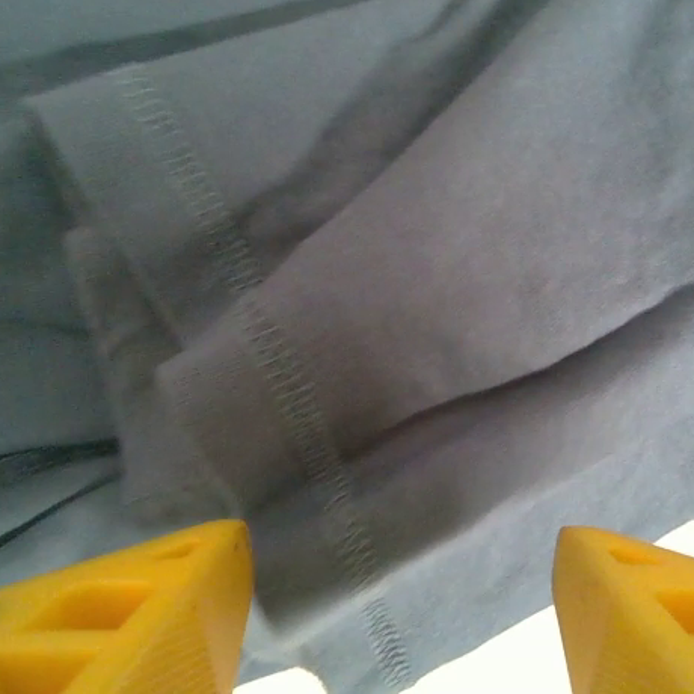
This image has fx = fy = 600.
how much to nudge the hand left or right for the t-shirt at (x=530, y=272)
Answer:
2.4 centimetres right
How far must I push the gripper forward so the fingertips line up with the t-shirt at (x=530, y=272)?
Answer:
around 3.9 centimetres
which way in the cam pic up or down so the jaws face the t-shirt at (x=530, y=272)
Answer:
up
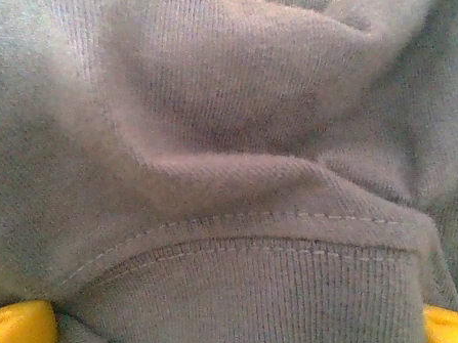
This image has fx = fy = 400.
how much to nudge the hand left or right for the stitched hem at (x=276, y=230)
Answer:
1.0 centimetres right
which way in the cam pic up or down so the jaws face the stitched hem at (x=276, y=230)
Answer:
up
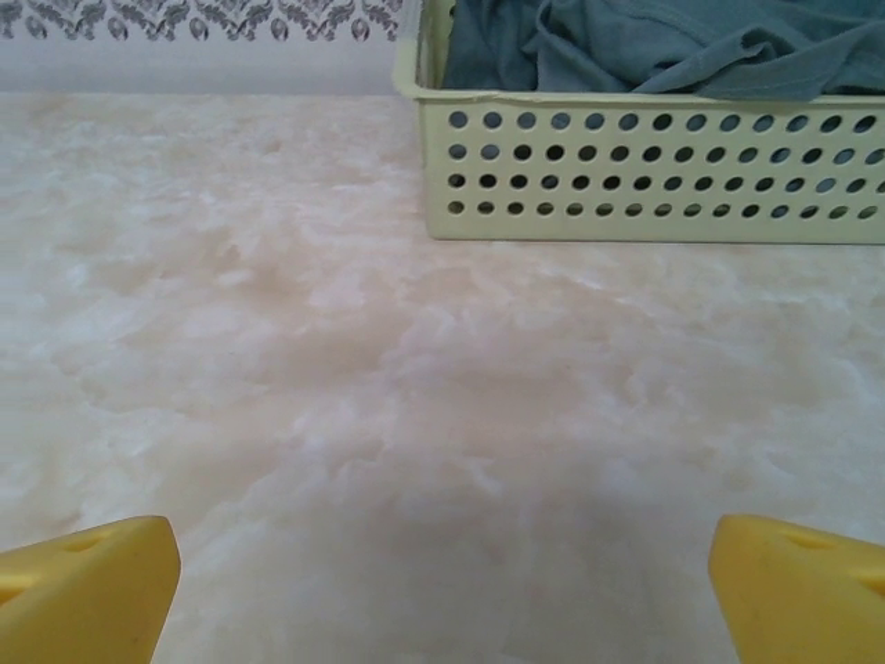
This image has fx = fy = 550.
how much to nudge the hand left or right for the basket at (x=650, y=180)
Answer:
10.1 centimetres right
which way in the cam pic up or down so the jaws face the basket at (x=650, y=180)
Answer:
up
